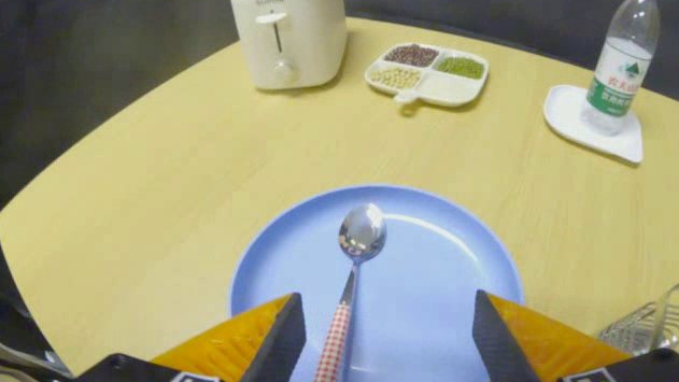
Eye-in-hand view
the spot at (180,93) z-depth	54 cm
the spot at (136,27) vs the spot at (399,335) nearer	The spot at (399,335)
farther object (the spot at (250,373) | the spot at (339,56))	The spot at (339,56)
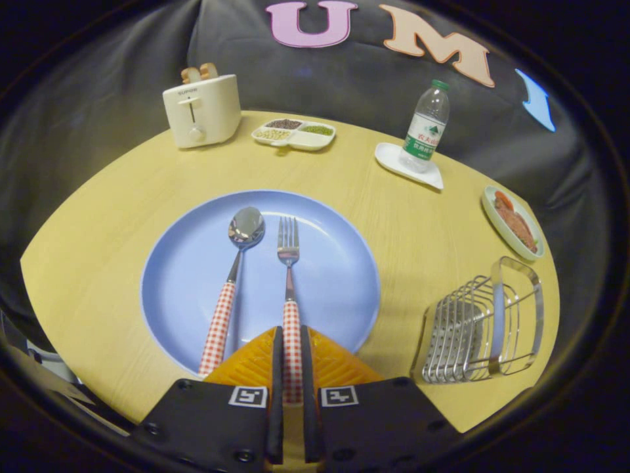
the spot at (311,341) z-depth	11 cm
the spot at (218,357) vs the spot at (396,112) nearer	The spot at (218,357)
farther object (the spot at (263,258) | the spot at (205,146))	The spot at (205,146)
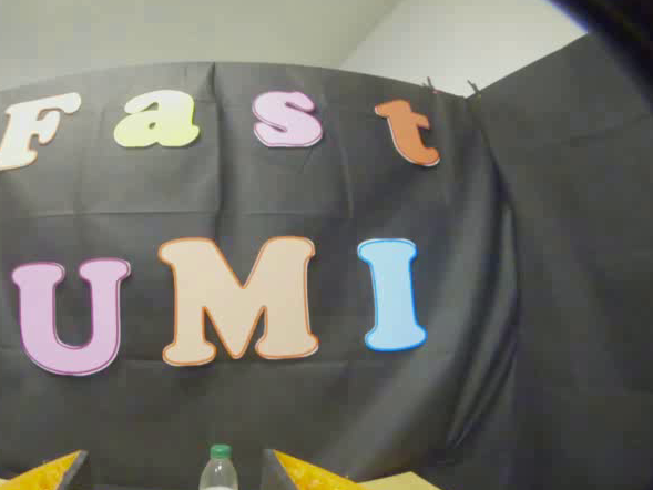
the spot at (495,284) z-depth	100 cm
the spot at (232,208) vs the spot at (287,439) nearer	The spot at (287,439)
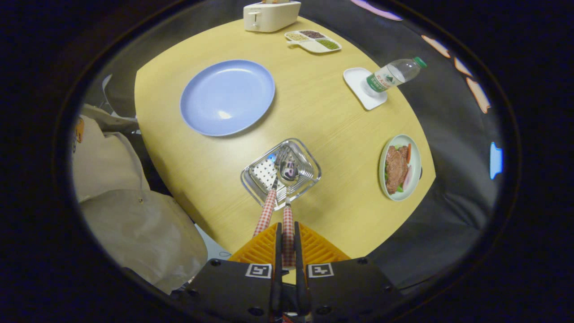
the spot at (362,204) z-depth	34 cm
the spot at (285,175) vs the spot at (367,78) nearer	The spot at (285,175)
